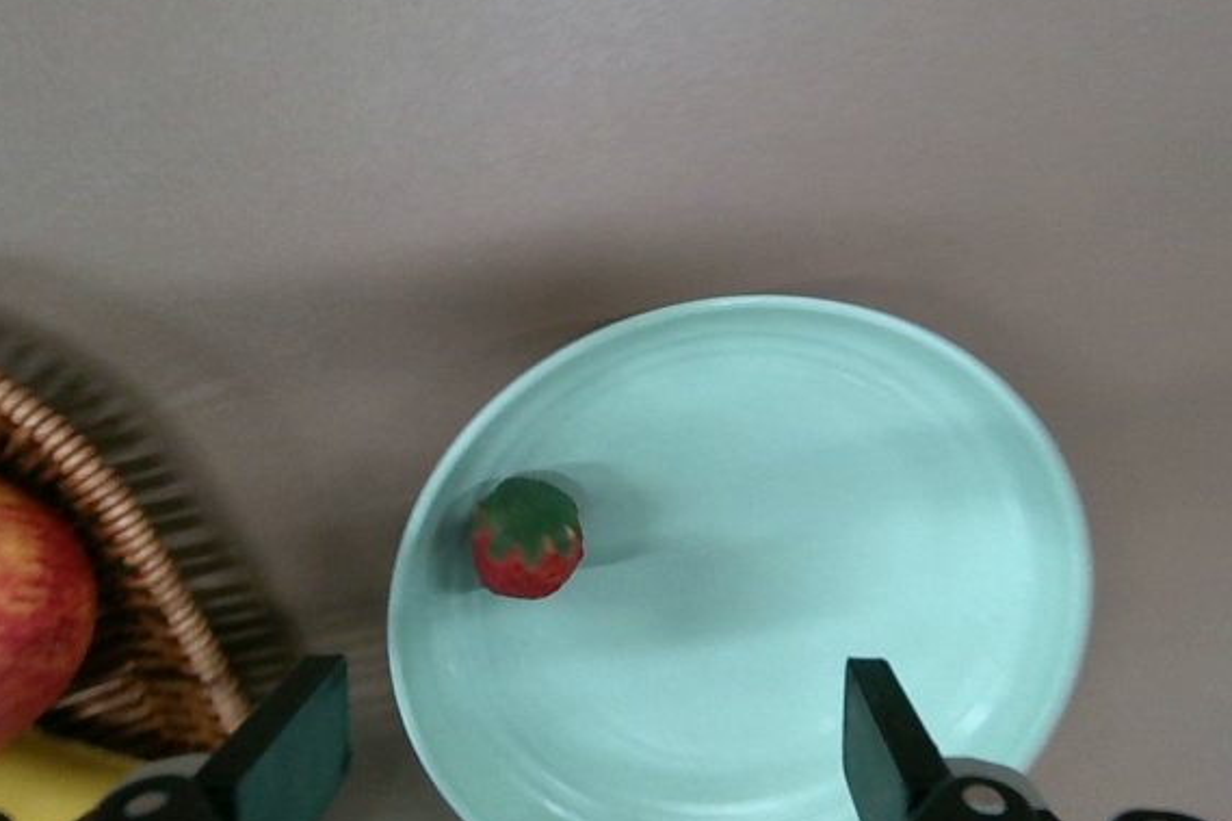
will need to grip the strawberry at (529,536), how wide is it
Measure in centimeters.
Around 3.1 centimeters
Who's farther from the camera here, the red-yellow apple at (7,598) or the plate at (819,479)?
The plate
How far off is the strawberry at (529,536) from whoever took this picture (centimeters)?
Around 22.0 centimeters
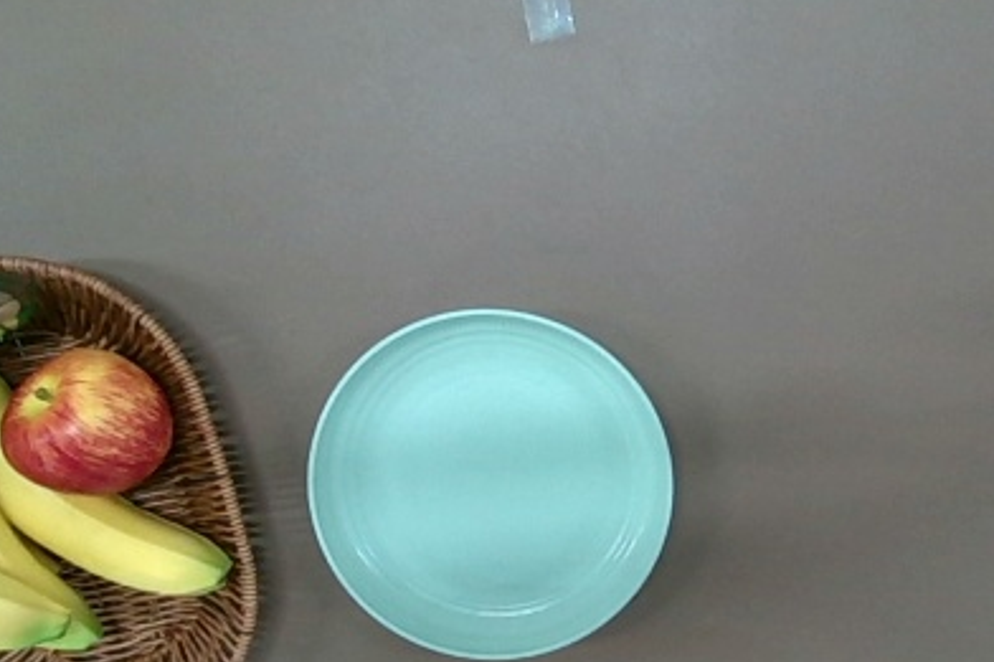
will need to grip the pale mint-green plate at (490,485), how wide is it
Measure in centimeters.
Around 19.9 centimeters
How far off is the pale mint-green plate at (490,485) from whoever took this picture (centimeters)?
Around 55.5 centimeters
